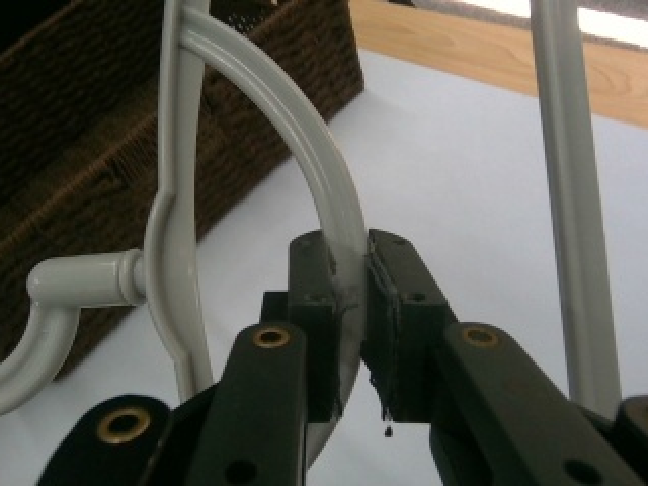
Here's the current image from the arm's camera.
Give the depth of the spot at pixel column 438, row 377 relative to the camera. No need to be exact.
=> It's about 7 centimeters away.
How much distance lies between the spot at pixel column 505, row 59 and the spot at pixel column 438, row 377, point to point? No need to be exact.
=> They're about 42 centimeters apart.
The spot at pixel column 209, row 325 closer than the spot at pixel column 11, row 274? (Y/N)
=> N
need distance the spot at pixel column 424, row 205 to the spot at pixel column 209, row 325
No need to be exact.
=> ~19 centimeters
what is distance of the spot at pixel column 505, row 59 to the camera
No need to be exact.
=> Somewhere near 42 centimeters.
distance camera the spot at pixel column 124, row 39
No need to be exact.
=> 48 centimeters, roughly.
